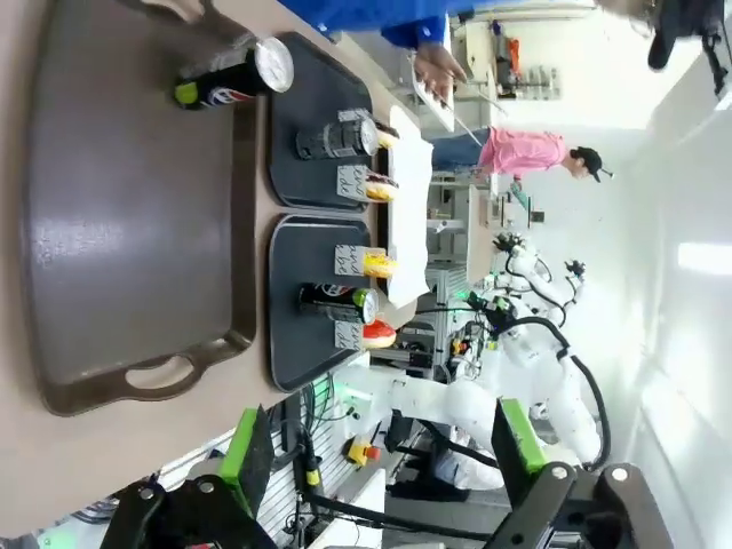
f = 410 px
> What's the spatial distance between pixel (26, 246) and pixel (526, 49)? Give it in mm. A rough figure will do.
5832 mm
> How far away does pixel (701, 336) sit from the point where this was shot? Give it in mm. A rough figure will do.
2689 mm
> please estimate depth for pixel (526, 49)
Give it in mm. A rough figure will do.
4537 mm
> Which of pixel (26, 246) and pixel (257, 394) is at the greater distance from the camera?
pixel (257, 394)
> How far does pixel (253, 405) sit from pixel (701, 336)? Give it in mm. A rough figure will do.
3625 mm
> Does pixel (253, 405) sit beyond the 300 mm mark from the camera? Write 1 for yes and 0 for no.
1
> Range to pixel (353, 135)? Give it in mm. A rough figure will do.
546 mm
